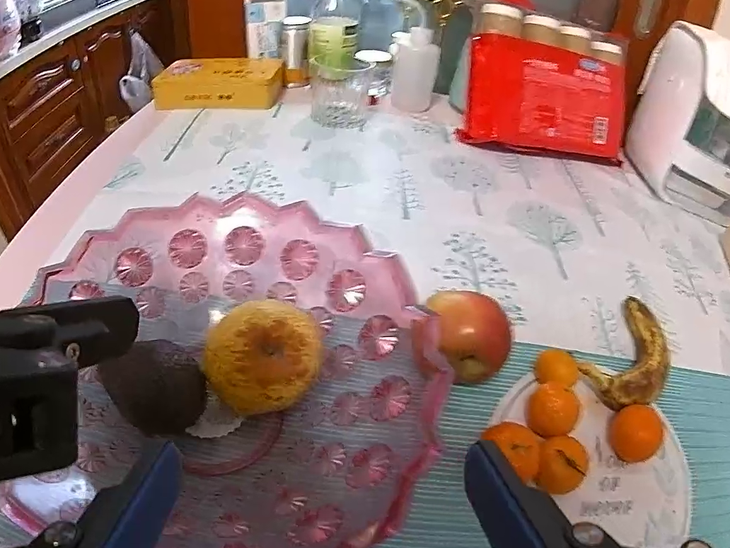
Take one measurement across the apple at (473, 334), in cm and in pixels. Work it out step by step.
True span ~ 6.2 cm
Endpoints: (459, 290), (488, 378)
Span in pixels = sqrt((488 - 459)**2 + (378 - 290)**2) = 93 px
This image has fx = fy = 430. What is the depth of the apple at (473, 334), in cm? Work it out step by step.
Depth = focal length * true span / span in pixels = 430 * 6.2 / 93 = 28.7 cm
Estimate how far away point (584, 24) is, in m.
0.51
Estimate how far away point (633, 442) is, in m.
0.25
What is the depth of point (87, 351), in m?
0.10
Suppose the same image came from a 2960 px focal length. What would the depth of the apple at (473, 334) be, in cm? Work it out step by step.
Depth = focal length * true span / span in pixels = 2960 * 6.2 / 93 = 197.3 cm
